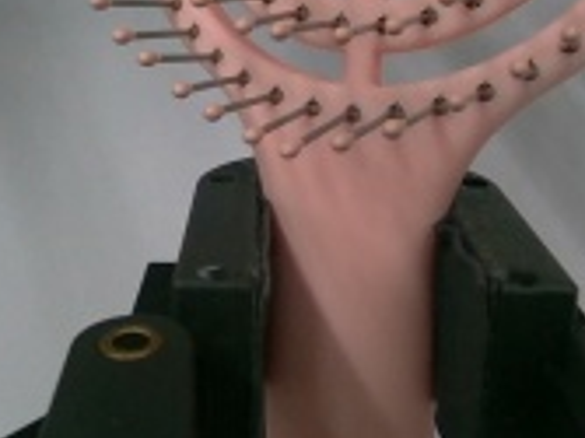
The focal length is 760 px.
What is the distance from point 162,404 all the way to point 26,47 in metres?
0.171

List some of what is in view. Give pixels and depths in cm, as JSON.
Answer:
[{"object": "pink hairbrush", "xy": [348, 29], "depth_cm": 8.3}]

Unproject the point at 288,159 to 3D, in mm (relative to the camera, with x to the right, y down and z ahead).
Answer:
(0, -7, 88)

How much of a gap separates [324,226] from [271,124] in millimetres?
13

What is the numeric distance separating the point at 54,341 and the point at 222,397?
0.101m

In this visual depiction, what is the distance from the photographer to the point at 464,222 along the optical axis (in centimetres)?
8.5

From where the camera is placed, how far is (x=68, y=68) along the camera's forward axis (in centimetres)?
20.3

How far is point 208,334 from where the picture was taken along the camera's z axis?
73 mm

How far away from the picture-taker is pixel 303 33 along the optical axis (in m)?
0.085

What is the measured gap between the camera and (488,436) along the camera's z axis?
0.248 ft

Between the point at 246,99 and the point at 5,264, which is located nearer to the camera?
the point at 246,99

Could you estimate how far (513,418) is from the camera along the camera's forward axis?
7.5 cm

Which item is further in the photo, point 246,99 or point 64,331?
point 64,331

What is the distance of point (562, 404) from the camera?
0.073m

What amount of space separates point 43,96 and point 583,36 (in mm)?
154

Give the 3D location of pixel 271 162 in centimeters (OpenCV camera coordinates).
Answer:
(-0.3, -0.7, 8.8)

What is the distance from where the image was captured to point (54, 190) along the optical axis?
7.21 inches

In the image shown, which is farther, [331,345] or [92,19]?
[92,19]
